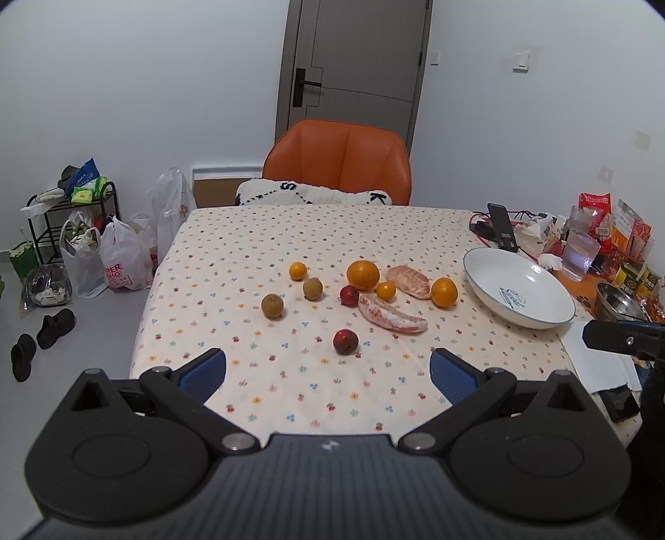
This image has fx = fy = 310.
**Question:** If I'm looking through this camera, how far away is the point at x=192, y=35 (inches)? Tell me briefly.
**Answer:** The point at x=192, y=35 is at a depth of 46.3 in.

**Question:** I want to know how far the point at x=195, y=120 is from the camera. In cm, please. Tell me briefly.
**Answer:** The point at x=195, y=120 sits 147.6 cm from the camera.

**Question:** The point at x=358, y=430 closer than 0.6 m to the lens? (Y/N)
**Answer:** Y

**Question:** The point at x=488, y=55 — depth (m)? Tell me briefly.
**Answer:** The depth of the point at x=488, y=55 is 1.074 m.

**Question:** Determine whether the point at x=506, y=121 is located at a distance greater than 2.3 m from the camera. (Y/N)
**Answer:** N

